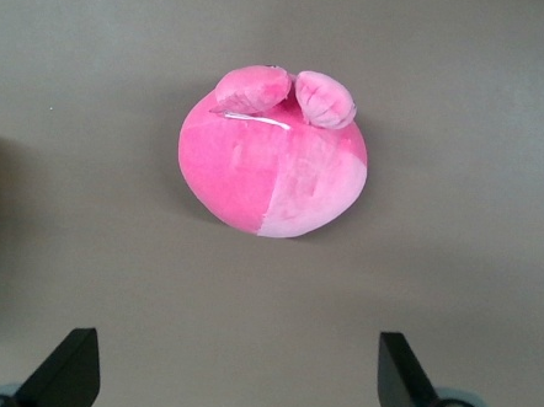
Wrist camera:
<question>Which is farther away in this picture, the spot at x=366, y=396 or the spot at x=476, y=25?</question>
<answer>The spot at x=366, y=396, it's more distant.</answer>
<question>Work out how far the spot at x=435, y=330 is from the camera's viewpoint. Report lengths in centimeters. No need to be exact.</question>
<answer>It's about 57 cm away.</answer>
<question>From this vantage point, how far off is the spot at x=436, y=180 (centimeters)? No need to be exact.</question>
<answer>Around 54 cm.</answer>
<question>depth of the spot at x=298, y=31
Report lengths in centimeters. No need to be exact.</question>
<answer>That's 51 cm.</answer>
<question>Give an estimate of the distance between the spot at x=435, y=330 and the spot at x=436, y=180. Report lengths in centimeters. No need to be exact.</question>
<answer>~18 cm</answer>
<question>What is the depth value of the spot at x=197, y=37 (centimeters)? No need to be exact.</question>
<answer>The camera is 52 cm from the spot at x=197, y=37.</answer>
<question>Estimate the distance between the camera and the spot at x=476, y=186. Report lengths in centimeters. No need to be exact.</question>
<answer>Approximately 54 cm.</answer>
